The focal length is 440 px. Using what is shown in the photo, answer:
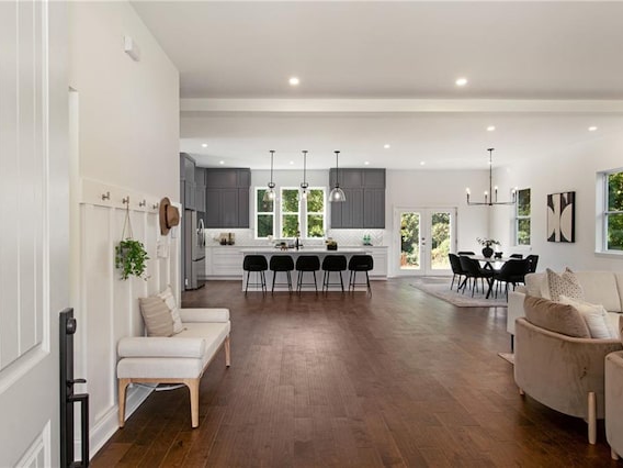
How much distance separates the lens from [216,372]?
4026 mm

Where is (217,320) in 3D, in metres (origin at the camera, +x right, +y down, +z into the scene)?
(-0.90, 0.82, 4.14)

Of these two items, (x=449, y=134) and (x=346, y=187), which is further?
(x=346, y=187)

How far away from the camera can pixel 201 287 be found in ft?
32.7

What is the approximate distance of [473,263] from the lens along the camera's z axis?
8.73 m

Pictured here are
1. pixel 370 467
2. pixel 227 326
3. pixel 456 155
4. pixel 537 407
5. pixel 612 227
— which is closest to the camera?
pixel 370 467

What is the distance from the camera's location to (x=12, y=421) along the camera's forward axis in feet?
2.56

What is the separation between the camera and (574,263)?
865 cm

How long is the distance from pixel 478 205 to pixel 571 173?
3774 millimetres

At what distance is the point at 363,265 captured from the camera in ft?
29.6

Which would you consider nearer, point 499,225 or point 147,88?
point 147,88

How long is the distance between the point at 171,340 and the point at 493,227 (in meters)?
11.2

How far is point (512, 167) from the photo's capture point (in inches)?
444

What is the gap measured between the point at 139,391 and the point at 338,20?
342 cm

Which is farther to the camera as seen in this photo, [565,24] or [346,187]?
[346,187]

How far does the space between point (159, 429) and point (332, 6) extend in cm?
337

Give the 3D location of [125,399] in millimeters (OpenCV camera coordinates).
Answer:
(-1303, 1156, 3018)

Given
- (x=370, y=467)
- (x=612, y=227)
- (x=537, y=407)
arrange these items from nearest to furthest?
1. (x=370, y=467)
2. (x=537, y=407)
3. (x=612, y=227)

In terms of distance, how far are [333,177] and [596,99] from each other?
672 cm

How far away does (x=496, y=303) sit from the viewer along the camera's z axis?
7824 millimetres

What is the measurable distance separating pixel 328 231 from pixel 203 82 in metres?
7.28

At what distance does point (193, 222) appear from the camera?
963 centimetres

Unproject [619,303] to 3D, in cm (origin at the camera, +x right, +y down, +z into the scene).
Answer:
(331, 75, 483)
